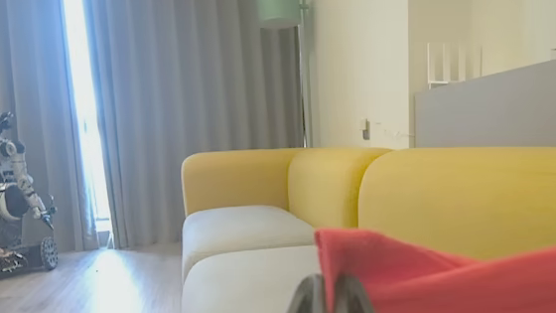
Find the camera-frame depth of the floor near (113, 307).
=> 2.30 metres
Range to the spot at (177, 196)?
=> 3.83 metres
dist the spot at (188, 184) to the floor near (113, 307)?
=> 0.94 metres
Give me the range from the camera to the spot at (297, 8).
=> 3.48 metres
